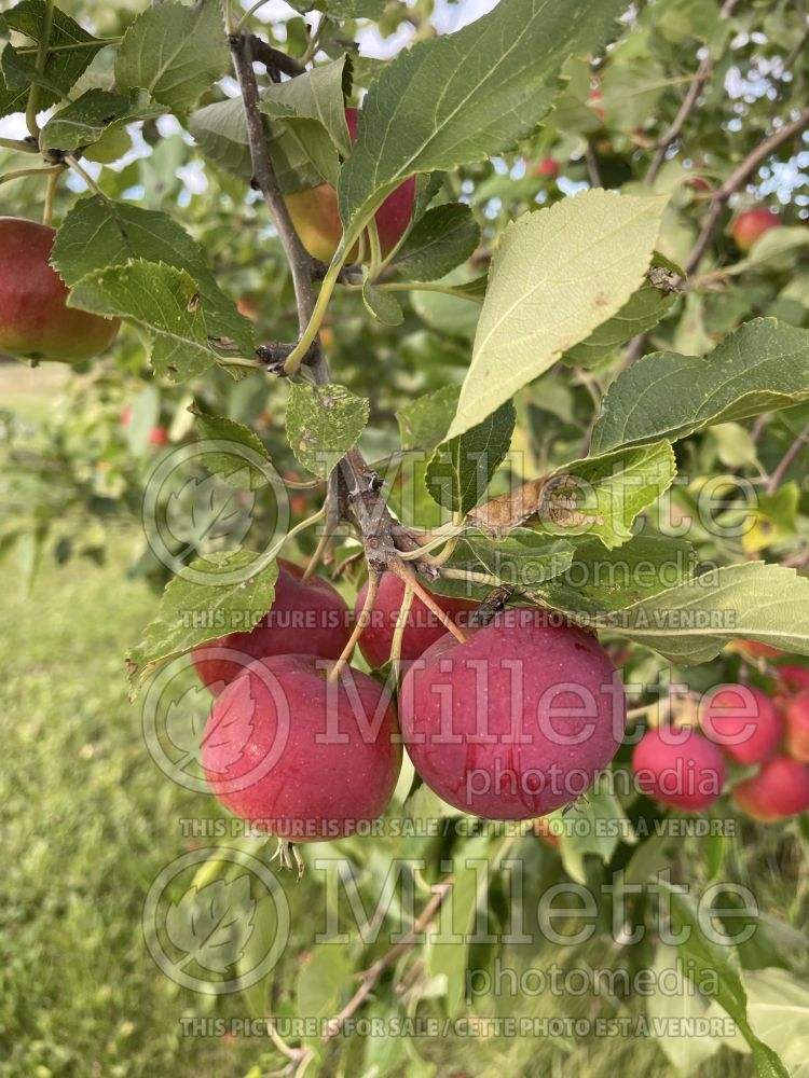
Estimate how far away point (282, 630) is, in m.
0.215
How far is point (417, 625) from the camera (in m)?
0.212
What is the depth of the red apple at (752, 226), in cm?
50.8
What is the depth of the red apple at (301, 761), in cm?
19.0
